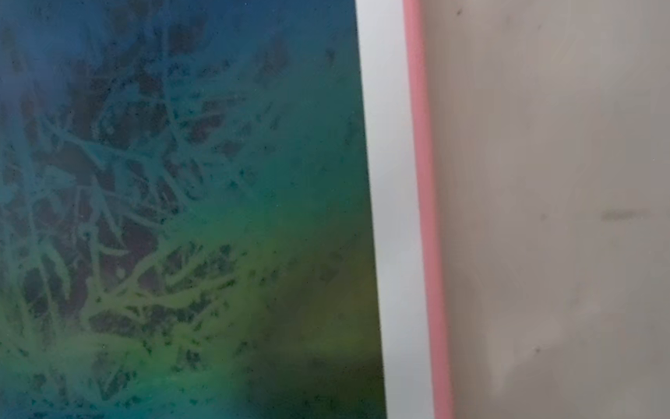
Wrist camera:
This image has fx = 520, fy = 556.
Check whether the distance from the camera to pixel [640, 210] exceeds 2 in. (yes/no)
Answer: yes
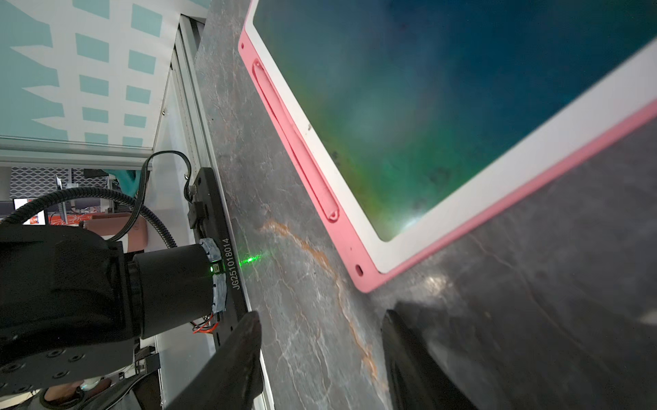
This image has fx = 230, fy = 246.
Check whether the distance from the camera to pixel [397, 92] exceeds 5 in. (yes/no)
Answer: no
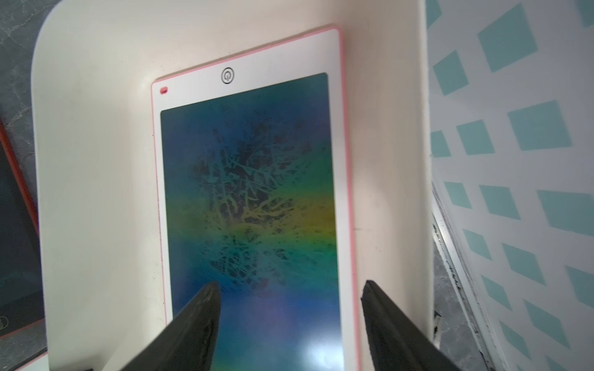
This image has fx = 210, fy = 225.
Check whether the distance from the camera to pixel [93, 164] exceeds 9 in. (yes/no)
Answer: no
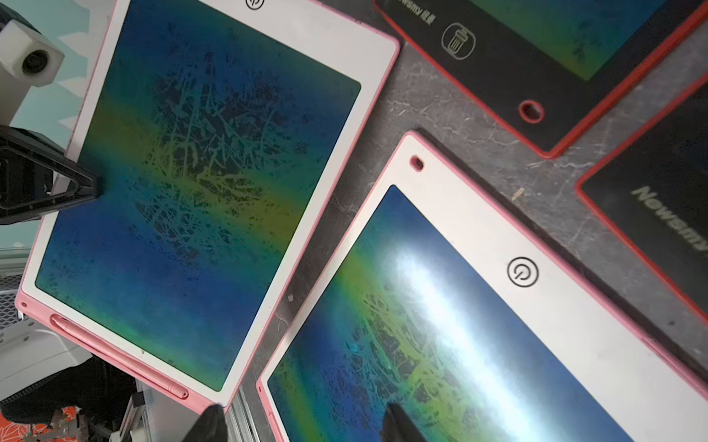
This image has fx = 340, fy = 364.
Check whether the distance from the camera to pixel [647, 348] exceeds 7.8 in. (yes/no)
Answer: no
